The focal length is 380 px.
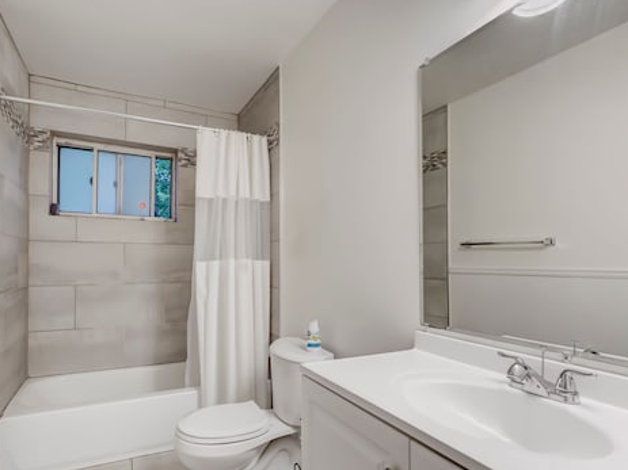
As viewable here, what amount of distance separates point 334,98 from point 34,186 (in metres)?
2.10

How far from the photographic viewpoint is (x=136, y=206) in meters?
2.95

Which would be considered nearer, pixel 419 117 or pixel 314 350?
pixel 419 117

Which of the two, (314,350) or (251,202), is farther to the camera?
(251,202)

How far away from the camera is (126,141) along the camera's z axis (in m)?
2.81

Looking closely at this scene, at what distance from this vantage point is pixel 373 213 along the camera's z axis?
1.63 metres

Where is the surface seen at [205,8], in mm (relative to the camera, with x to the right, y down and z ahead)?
(-546, -1124, 1947)

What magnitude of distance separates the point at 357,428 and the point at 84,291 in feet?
8.01

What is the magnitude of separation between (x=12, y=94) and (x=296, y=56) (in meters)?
1.62

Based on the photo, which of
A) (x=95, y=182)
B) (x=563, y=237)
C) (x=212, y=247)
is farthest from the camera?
(x=95, y=182)

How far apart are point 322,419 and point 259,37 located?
79.4 inches

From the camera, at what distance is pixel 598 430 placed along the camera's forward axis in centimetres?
76

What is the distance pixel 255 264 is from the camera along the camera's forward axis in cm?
235

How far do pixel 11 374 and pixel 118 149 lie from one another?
5.52 ft

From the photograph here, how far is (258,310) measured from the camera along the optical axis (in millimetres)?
2333

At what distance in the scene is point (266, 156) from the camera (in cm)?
245

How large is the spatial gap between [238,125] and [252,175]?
3.47 ft

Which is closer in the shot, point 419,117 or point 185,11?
point 419,117

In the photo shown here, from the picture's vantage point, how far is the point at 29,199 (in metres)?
2.50

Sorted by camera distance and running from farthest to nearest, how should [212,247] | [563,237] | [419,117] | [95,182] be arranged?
1. [95,182]
2. [212,247]
3. [419,117]
4. [563,237]

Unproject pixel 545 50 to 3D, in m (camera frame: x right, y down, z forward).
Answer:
(0.61, -0.49, 1.07)

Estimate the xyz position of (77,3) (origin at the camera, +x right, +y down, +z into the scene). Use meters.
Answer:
(-1.15, -1.13, 1.88)

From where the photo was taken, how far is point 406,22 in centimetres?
150
